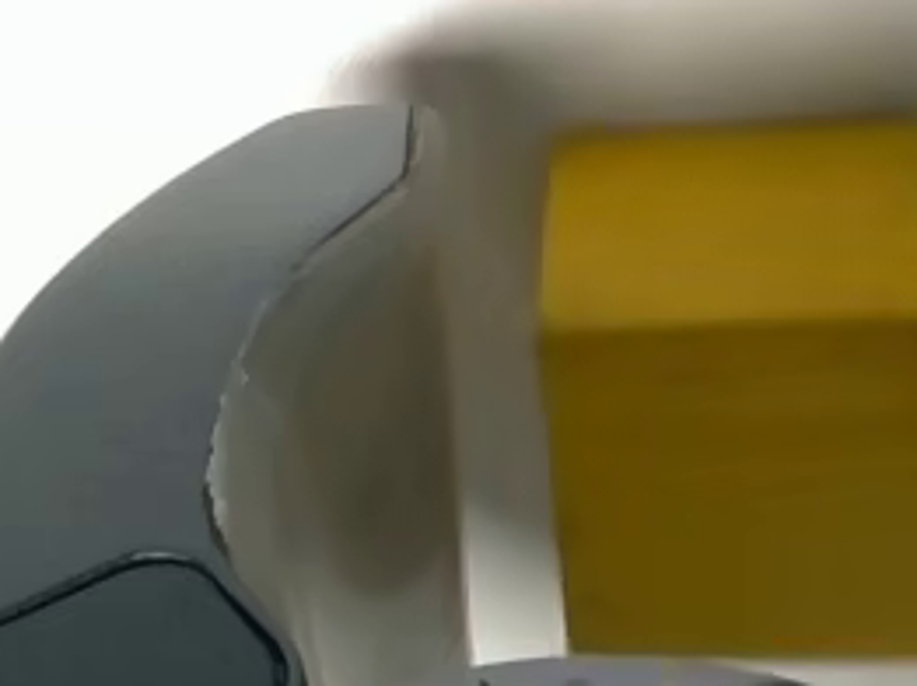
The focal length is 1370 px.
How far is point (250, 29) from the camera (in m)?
0.148
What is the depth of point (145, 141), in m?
0.158
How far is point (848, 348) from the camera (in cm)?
11.6
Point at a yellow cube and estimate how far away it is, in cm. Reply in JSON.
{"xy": [775, 306], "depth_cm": 11.7}
